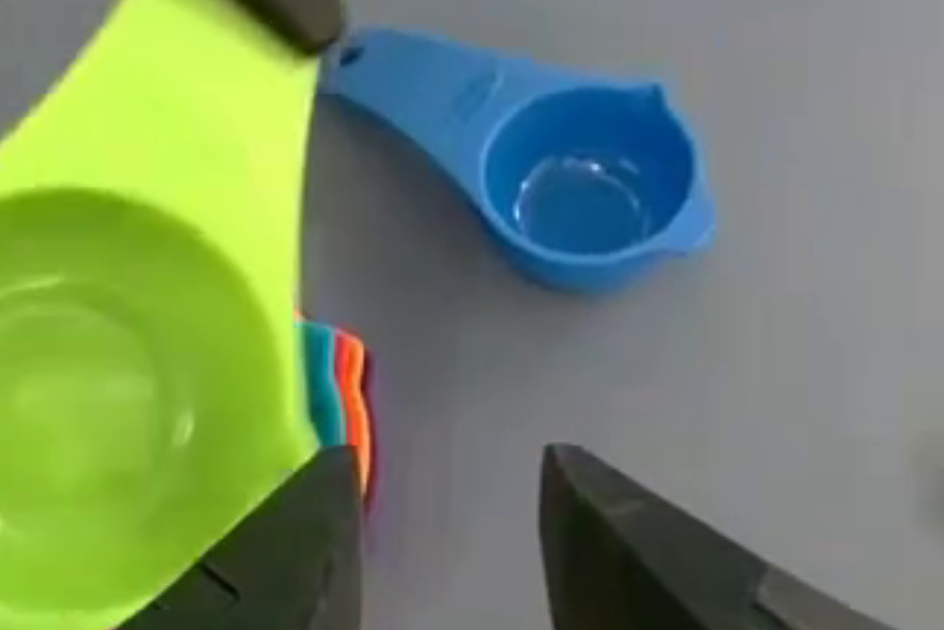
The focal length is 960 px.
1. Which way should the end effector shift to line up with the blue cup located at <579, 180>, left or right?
right
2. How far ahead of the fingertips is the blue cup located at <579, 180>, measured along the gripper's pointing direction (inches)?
7.2
